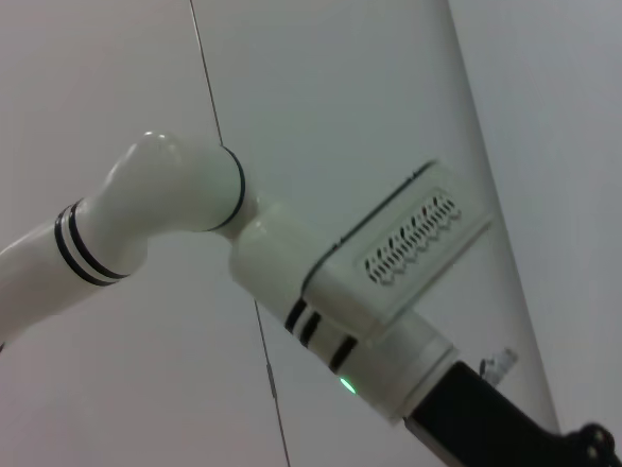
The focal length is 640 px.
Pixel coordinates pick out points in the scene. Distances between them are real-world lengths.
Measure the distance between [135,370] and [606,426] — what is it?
54.8cm

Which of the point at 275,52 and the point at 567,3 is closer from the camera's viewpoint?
the point at 567,3

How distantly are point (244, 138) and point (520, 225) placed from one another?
0.364 meters

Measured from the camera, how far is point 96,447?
0.742 metres

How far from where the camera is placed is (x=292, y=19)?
2.687ft

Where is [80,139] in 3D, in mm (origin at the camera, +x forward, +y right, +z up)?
(762, -270, 110)

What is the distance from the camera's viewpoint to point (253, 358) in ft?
2.563

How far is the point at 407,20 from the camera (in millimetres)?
848

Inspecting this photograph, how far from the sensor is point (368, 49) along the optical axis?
32.90 inches

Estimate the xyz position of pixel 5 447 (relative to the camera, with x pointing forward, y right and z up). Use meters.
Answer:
(0.726, -0.337, -0.237)

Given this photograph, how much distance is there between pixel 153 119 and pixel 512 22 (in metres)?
0.440

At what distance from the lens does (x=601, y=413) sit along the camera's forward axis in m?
0.747

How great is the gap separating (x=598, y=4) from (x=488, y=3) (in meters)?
0.176

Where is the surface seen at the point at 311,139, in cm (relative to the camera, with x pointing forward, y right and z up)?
(81.3, 0.1, 11.9)

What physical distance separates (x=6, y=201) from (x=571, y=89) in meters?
0.636

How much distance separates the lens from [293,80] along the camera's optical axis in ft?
2.670

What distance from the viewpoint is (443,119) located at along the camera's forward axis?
33.38 inches

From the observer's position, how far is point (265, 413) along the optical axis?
2.561ft

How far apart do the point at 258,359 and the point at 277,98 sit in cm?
32.5
